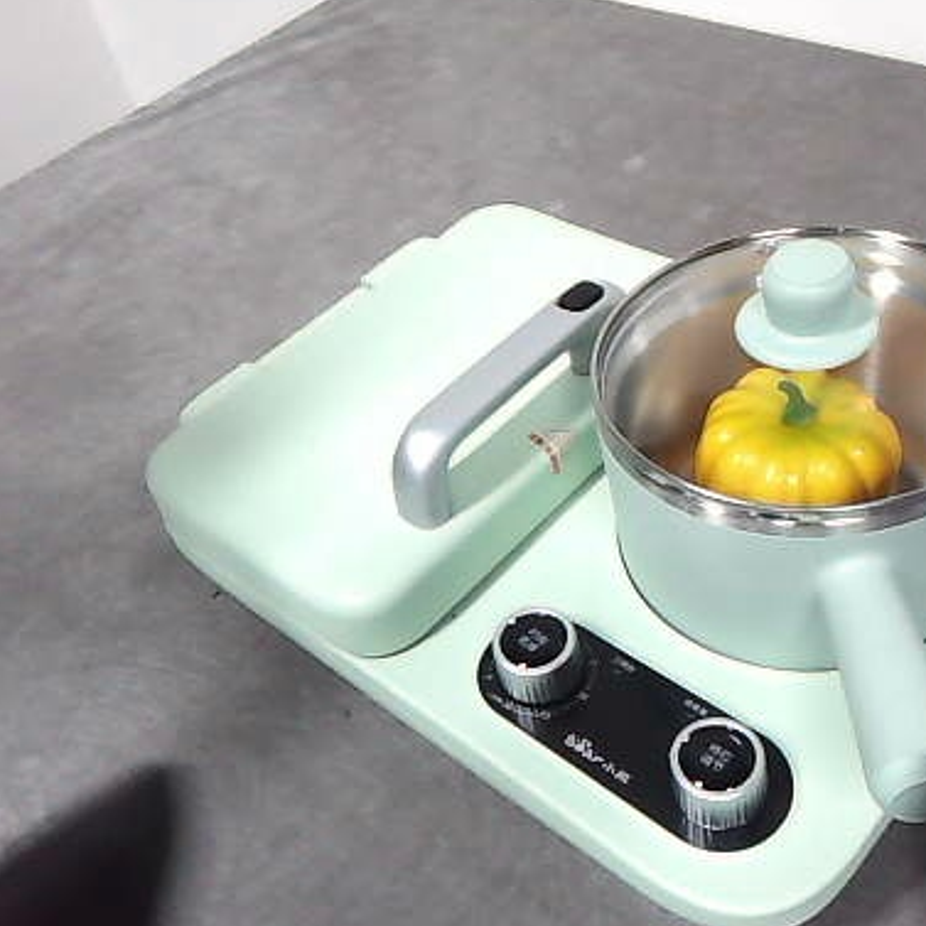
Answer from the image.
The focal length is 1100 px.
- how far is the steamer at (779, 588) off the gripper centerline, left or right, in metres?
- Should be 0.080 m to the right.
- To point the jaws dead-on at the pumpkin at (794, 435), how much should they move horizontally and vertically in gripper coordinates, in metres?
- Move the gripper 0.095 m to the right and 0.050 m down.
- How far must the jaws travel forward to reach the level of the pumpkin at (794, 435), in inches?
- The pumpkin at (794, 435): 12.3 in.
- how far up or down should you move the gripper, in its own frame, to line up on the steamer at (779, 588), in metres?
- In the gripper's own frame, the vertical correction needed to align with the steamer at (779, 588) is 0.087 m down.
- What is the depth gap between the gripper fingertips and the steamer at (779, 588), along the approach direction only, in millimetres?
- 249 mm from the fingertips.
